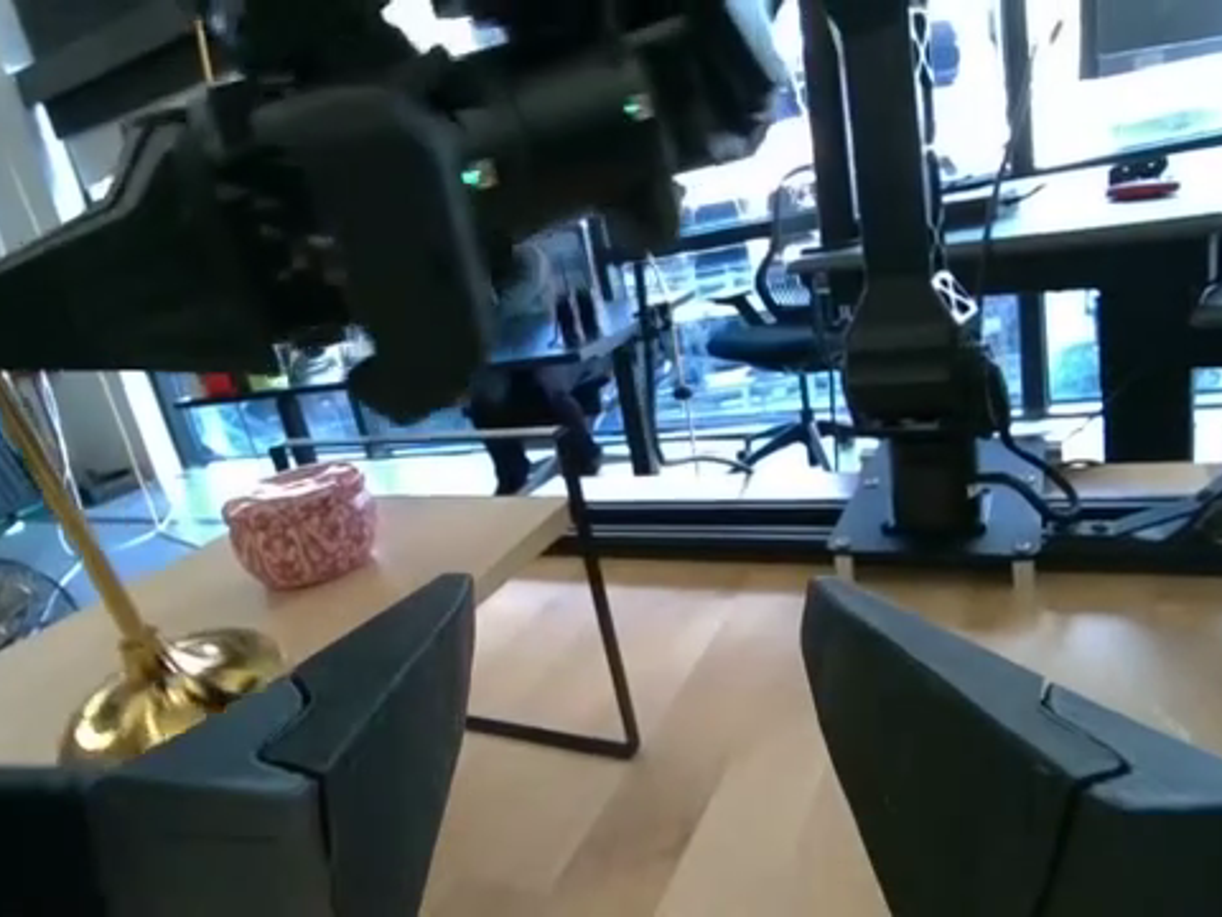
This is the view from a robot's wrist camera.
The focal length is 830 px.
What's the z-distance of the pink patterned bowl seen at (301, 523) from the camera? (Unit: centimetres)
Close to 34.6 centimetres.
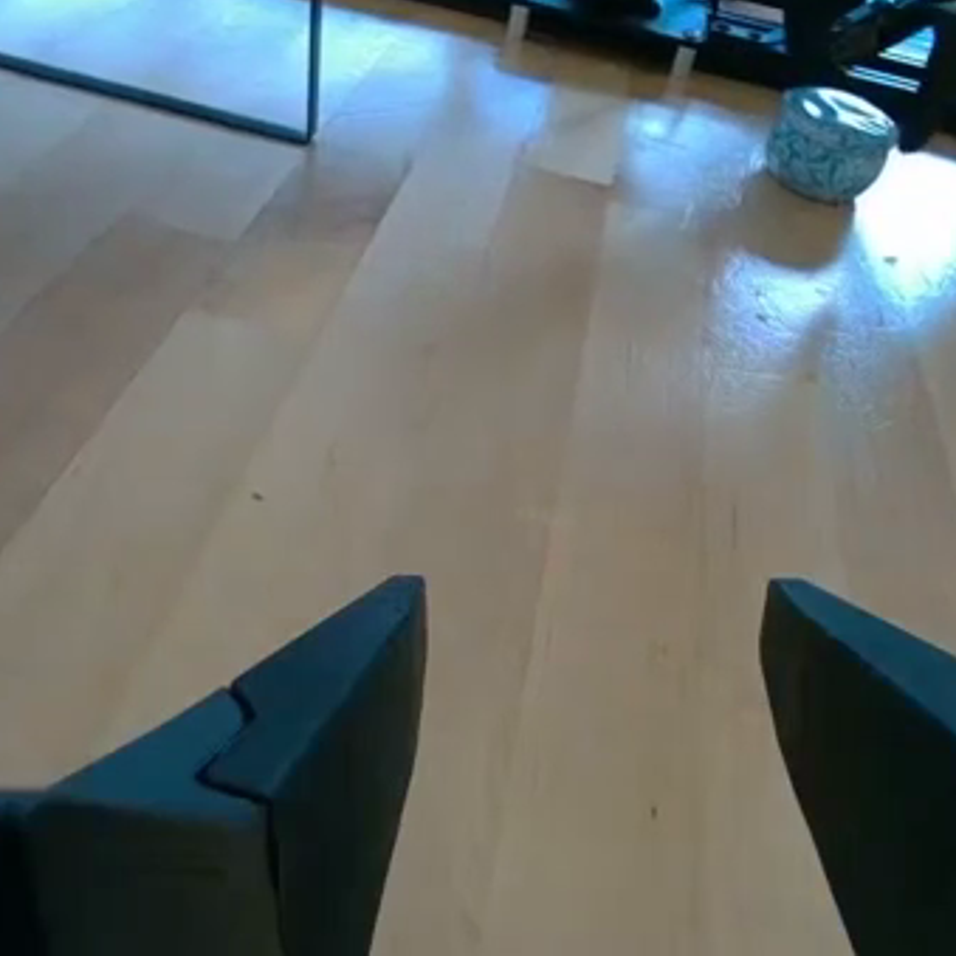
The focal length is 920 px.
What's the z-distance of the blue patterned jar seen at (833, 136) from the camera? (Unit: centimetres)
Close to 46.4 centimetres.
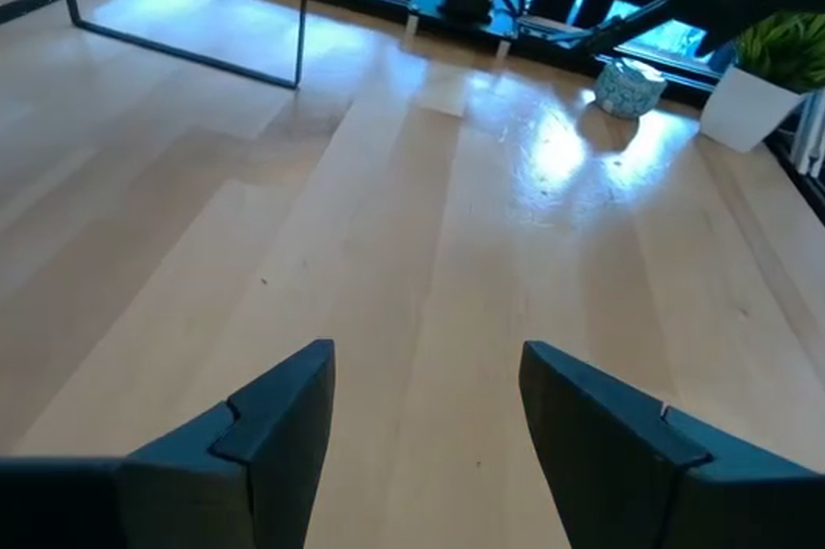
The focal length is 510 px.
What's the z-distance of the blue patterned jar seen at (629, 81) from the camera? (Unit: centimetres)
Close to 49.2 centimetres.
